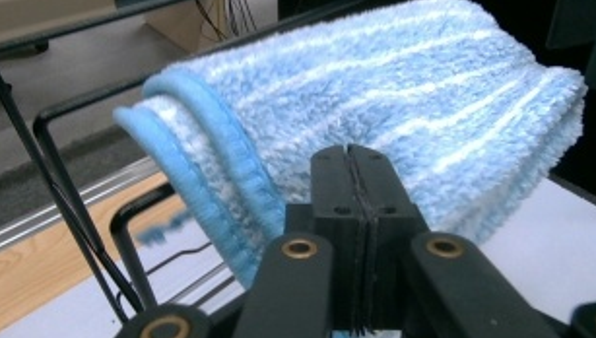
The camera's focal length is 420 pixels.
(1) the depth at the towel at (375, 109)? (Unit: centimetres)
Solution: Approximately 11.6 centimetres
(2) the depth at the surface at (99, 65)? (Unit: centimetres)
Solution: Approximately 172.5 centimetres
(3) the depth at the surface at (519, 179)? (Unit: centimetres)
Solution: Approximately 13.7 centimetres
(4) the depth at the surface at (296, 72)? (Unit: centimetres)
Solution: Approximately 11.4 centimetres
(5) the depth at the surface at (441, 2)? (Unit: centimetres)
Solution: Approximately 16.5 centimetres
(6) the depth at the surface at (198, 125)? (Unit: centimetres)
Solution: Approximately 9.9 centimetres
